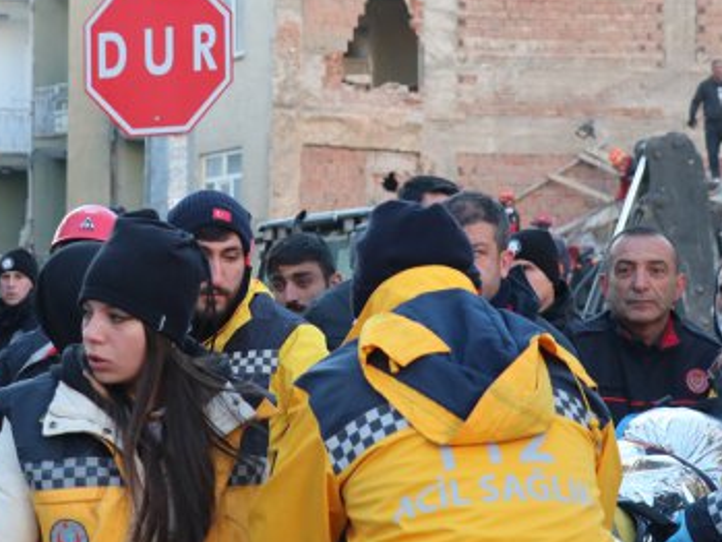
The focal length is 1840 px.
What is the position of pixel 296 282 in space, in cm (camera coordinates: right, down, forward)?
(-30, 5, 873)

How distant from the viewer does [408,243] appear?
412cm

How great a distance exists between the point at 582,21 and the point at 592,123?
1.79 meters

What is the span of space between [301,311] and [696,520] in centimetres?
385

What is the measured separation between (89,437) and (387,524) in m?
0.80

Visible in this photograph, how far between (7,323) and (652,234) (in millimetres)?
3984

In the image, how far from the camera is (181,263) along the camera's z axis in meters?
4.34

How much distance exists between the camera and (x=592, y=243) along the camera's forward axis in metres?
24.6

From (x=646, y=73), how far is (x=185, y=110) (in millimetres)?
24048

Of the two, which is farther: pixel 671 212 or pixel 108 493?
pixel 671 212

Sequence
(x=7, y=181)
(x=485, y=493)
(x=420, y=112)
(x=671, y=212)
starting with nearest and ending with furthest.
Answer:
(x=485, y=493)
(x=671, y=212)
(x=420, y=112)
(x=7, y=181)

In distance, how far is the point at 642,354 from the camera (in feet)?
22.5

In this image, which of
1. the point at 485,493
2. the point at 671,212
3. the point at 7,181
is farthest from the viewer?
the point at 7,181

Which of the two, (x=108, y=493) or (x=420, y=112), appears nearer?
(x=108, y=493)

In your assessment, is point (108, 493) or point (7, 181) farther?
point (7, 181)

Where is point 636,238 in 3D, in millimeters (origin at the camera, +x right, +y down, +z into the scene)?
(1062, -124, 7157)

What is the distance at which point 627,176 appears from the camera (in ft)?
63.2

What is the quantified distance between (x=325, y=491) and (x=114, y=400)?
63 cm

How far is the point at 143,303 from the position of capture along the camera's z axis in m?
4.28

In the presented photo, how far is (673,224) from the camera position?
13488mm

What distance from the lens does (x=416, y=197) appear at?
25.7 ft

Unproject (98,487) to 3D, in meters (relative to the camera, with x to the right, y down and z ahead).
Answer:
(-0.59, 0.49, 4.16)

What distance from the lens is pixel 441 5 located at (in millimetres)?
31411
